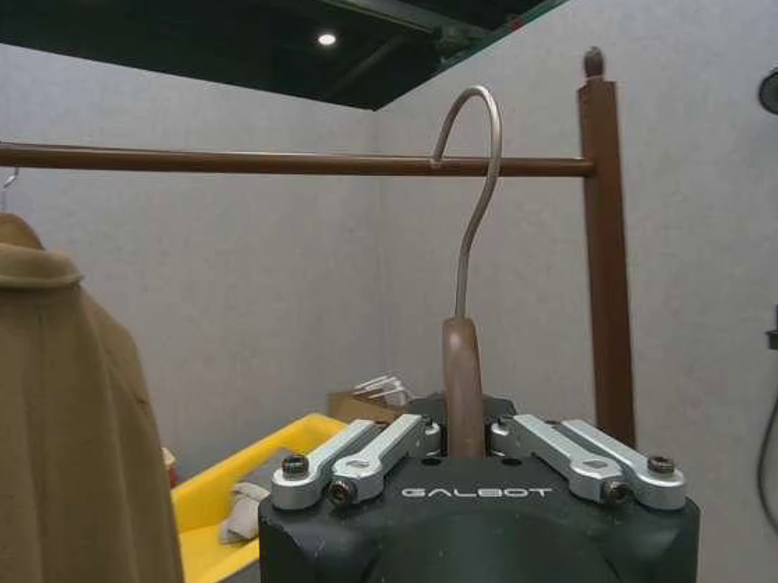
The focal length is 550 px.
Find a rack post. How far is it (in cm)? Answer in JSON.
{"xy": [597, 98], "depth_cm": 69.8}
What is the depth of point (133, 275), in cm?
220.0
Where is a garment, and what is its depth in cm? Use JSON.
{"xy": [52, 325], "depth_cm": 50.4}
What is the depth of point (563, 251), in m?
1.860
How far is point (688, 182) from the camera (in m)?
1.493
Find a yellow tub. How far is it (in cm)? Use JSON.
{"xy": [201, 500], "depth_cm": 203.0}
